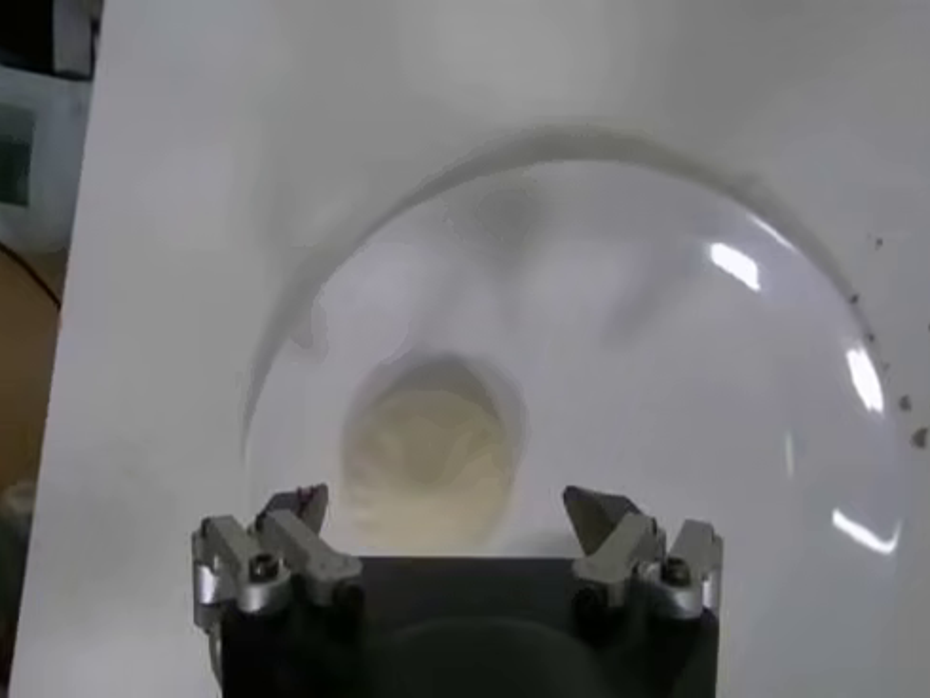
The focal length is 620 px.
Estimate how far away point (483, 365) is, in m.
0.31
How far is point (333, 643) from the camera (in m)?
0.13
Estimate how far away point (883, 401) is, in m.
0.30
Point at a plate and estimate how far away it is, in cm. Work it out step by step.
Location: (659, 338)
Opposite edges: (326, 282), (904, 518)
Size in the image = sqrt((904 - 326)**2 + (518 - 282)**2) = 624 px
Physical size ~ 31.2 cm
Distance from the camera = focal length * physical size / size in the image = 620 * 31.2 / 624 = 31.0 cm
